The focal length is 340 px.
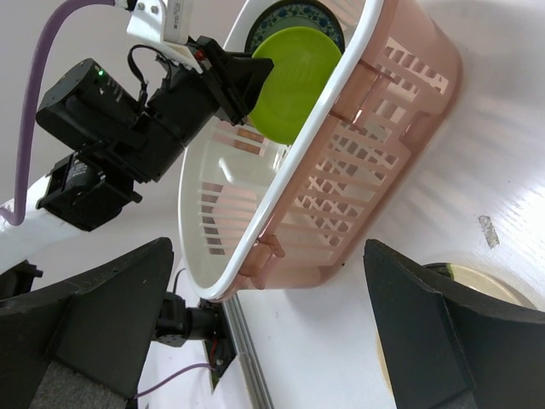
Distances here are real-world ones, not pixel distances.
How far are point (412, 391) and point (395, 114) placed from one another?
264mm

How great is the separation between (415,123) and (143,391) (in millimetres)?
1055

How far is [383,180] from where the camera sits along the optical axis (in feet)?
1.201

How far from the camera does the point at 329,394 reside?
1.334ft

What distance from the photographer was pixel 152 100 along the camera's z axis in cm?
32.0

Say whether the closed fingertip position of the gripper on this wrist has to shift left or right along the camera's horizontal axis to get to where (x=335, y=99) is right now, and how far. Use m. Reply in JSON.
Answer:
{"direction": "right", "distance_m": 0.049}

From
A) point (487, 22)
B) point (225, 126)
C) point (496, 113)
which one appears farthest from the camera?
point (225, 126)

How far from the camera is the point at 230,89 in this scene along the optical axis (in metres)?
0.347

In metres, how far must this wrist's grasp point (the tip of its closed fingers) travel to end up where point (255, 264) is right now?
0.185

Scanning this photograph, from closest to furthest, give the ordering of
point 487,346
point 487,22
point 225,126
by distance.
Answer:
1. point 487,346
2. point 487,22
3. point 225,126

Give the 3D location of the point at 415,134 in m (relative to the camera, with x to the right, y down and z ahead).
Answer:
(0.142, -0.071, 0.346)

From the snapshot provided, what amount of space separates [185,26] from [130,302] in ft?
0.870

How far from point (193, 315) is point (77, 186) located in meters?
0.400

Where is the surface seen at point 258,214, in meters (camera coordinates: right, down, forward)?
(-0.020, 0.011, 0.308)

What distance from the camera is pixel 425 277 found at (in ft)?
0.317

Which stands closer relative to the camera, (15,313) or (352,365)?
(15,313)

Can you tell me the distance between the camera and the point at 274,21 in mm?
453

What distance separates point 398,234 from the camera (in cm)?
37.5

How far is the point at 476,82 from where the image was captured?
0.336 metres

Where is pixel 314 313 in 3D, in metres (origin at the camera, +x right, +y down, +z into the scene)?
(0.048, 0.153, 0.461)

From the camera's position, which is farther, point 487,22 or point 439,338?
point 487,22

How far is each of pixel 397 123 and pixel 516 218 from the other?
5.17 inches

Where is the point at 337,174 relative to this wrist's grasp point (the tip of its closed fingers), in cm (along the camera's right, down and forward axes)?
(6.1, -4.6, 17.2)

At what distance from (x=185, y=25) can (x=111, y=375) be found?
0.286 metres

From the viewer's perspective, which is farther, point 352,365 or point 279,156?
point 279,156

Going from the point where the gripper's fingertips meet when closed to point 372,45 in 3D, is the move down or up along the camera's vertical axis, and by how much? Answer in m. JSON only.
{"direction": "up", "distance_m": 0.135}

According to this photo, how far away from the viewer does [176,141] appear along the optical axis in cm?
33.9
